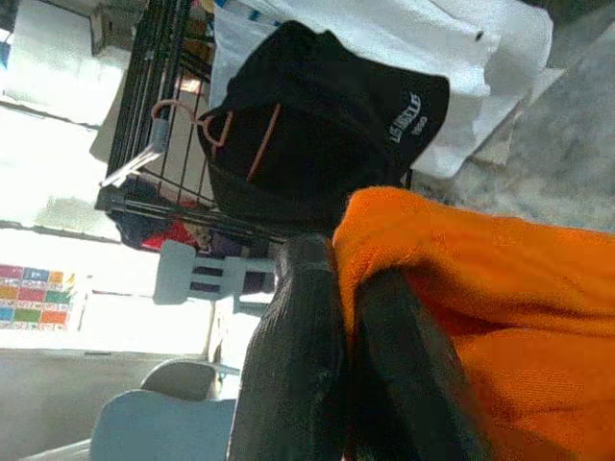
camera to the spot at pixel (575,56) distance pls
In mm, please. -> 836
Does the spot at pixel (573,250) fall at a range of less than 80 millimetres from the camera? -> no
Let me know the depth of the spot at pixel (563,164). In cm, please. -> 81.7
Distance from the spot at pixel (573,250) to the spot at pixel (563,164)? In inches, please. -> 33.9
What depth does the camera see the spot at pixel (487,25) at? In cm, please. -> 71.8
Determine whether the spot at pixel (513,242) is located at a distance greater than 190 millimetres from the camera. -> no
